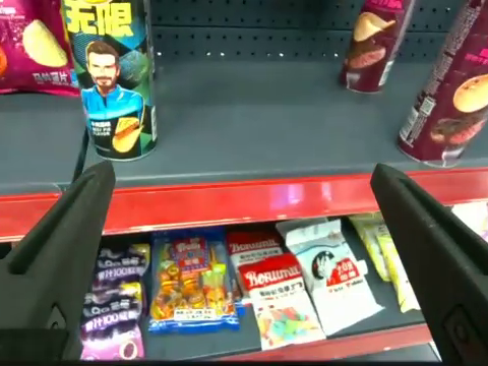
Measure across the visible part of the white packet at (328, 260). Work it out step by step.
Real span ~ 21.2 cm
Edges: (311, 223), (356, 322)
Span in the image = sqrt((356 - 311)**2 + (322 - 223)**2) = 109 px
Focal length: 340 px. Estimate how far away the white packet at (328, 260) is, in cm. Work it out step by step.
Distance = focal length * real span / span in the image = 340 * 21.2 / 109 = 66.1 cm
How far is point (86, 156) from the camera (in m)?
0.330
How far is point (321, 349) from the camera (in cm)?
62.9
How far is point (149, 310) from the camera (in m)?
0.632
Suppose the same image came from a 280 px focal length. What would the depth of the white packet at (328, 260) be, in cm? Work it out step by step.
Distance = focal length * real span / span in the image = 280 * 21.2 / 109 = 54.5 cm
